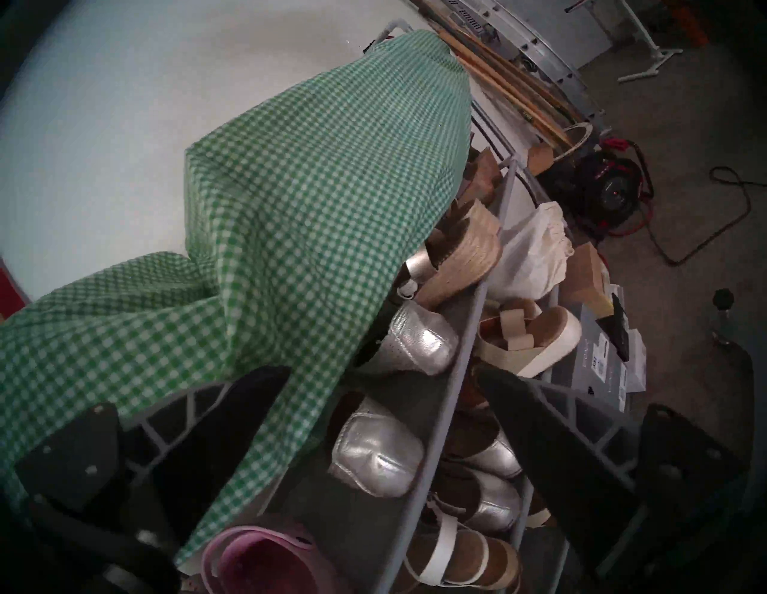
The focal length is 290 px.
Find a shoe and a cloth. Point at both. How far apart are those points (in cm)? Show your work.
Shoe: at (376, 456), depth ≈ 21.4 cm
Cloth: at (312, 195), depth ≈ 17.9 cm
Difference in the image plane ≈ 19.0 cm
Depth difference = 21.4 - 17.9 = 3.5 cm
Straight-line distance = √(difference in the image plane² + depth difference²) = √(19.0² + 3.5²) = 19.3 cm
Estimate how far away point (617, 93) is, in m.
1.826
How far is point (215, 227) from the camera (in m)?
0.118
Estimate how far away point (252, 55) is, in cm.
61.9
